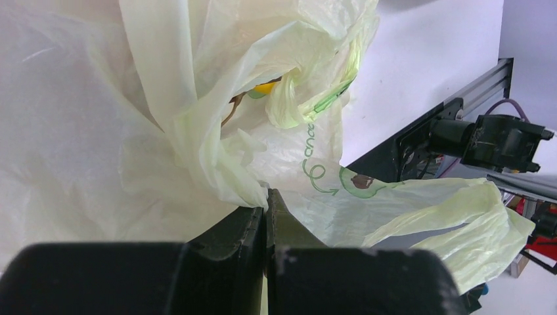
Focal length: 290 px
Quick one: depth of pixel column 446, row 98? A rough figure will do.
Its depth is about 52 cm.

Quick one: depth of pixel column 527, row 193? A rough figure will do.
Its depth is about 68 cm.

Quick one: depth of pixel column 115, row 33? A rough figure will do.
Its depth is about 22 cm.

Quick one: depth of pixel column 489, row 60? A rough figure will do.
Its depth is about 57 cm.

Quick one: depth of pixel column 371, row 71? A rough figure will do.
Its depth is about 39 cm.

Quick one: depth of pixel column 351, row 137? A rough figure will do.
Its depth is about 40 cm.

